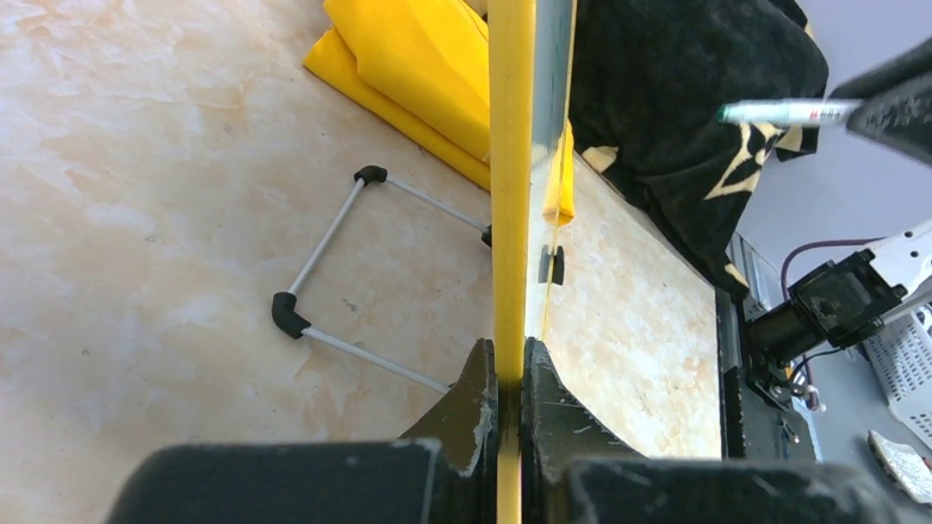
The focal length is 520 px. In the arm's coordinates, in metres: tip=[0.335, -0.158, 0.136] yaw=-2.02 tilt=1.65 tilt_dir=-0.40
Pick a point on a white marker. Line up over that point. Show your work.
White marker: at (802, 110)
Going straight down, the gripper lands at: (352, 506)
Gap right in the image ≈ 0.107 m
Gap up in the image ≈ 0.134 m
Image right, in the arm's axes = (cos(yaw), sin(yaw)) = (cos(-2.02), sin(-2.02)) = (-0.434, -0.901)
Image up, in the arm's axes = (-sin(yaw), cos(yaw)) = (0.901, -0.434)
Move = gap right · image right + gap up · image up = 0.107 · (-0.434, -0.901) + 0.134 · (0.901, -0.434) = (0.074, -0.155) m
Target = tip + move = (0.335, -0.158) + (0.074, -0.155) = (0.409, -0.313) m
Distance to move = √(0.074² + (-0.155)²) = 0.172 m
Lined up to begin with (within 0.02 m)? 0.172 ≥ 0.02, so no
